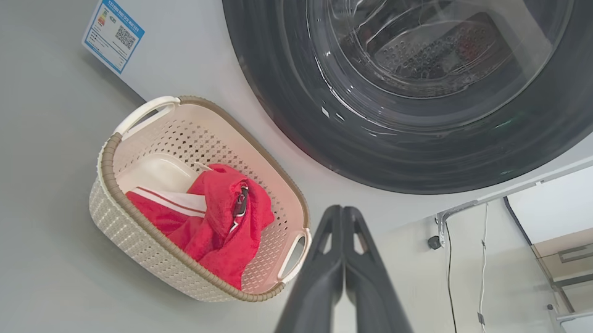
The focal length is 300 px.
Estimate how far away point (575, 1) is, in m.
0.306
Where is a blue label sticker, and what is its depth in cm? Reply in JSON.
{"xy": [113, 36], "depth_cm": 42.4}
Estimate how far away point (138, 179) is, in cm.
44.2
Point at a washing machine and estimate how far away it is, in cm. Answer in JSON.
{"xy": [437, 73], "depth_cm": 41.3}
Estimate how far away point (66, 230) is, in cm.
35.9
